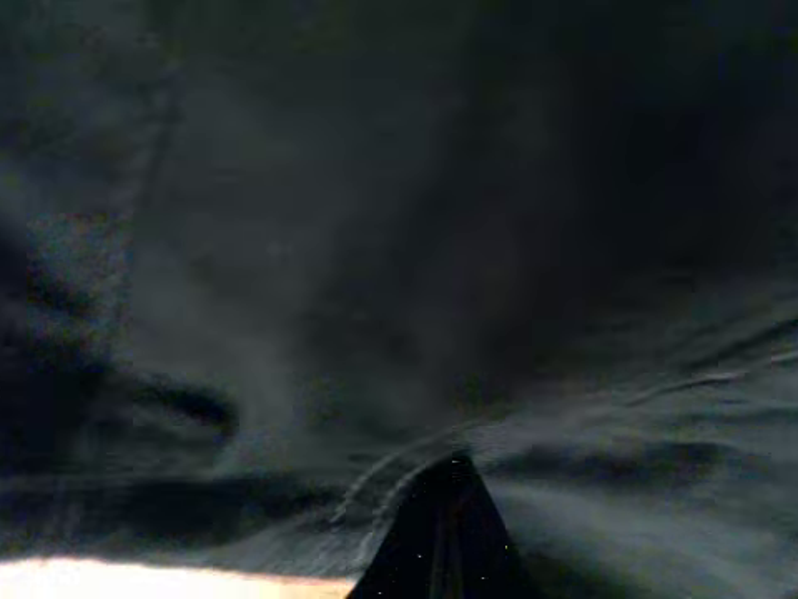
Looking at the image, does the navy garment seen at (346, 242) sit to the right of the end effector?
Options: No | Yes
No
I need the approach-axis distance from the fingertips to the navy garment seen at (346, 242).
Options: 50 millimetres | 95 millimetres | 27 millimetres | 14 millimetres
14 millimetres
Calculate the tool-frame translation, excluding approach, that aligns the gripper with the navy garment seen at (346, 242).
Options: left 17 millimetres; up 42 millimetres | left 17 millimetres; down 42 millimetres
left 17 millimetres; up 42 millimetres
